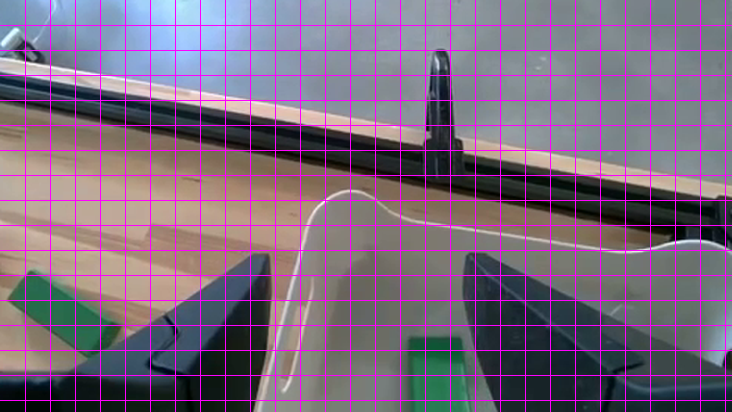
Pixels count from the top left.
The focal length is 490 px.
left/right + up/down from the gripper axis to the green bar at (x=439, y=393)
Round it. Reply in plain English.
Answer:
I'd say 5 cm to the right and 14 cm down.
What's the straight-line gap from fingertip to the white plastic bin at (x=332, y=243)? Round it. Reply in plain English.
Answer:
Close to 17 cm.
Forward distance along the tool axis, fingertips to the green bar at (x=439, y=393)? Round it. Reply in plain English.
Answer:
Roughly 11 cm ahead of the tips.
